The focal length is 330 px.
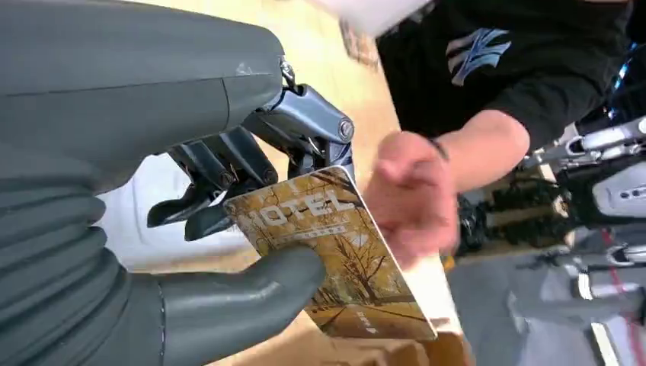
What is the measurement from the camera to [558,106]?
519mm

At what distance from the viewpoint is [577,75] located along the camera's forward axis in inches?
21.11

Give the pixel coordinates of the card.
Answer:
(334,252)

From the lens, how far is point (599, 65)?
53.6cm
